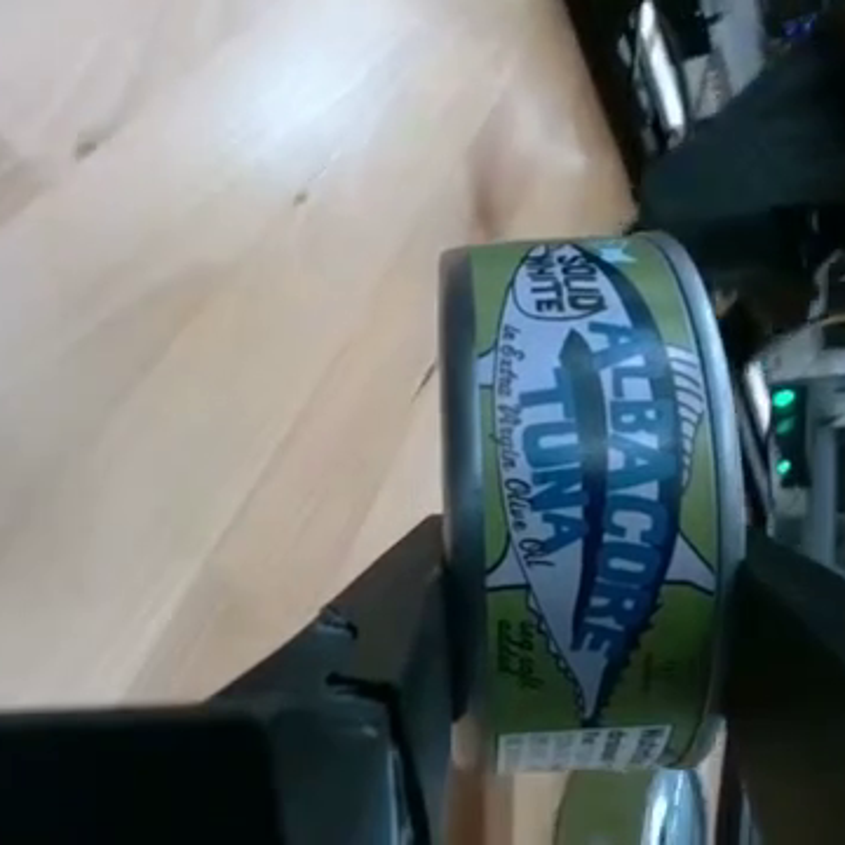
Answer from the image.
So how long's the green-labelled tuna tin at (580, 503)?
6.7 centimeters
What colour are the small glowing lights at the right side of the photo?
Green
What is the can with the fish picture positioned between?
It is between the dark jaws of the gripper.
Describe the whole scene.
A dark gripper holds a can of solid white albacore tuna, turned sideways, above a pale wooden surface. Part of another green and silver object shows at the bottom edge. Dark, blurry clutter and some small lights fill the background on the right.
